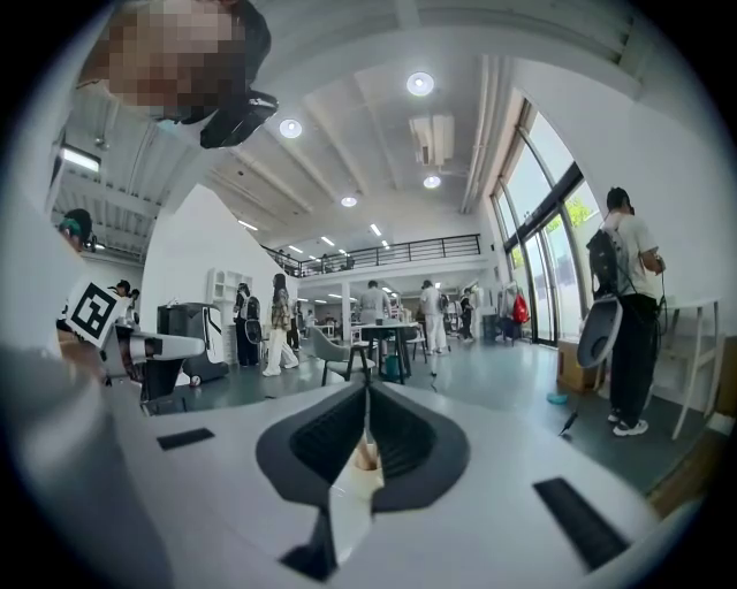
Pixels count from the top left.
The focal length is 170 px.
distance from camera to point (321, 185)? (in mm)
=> Depth: 6150mm.
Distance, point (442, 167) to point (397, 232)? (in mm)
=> 3003mm
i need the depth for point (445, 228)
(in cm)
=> Its depth is about 628.1cm.
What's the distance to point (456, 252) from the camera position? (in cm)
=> Estimated at 609.2cm.
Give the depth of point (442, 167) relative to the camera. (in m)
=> Roughly 4.710m from the viewpoint.
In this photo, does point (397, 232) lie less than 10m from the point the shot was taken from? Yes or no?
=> yes
